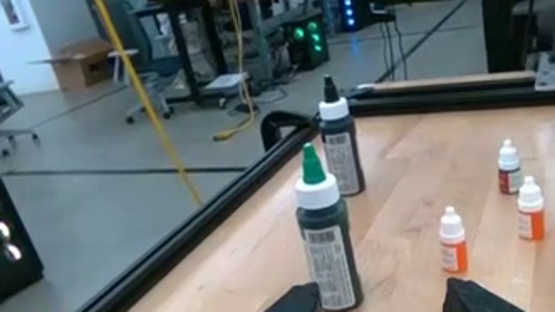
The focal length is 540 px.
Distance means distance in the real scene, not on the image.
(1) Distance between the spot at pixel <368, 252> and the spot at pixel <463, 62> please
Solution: 2.92 metres
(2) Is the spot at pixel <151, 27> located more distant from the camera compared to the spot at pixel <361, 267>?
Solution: yes
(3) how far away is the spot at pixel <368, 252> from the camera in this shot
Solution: 0.44 metres
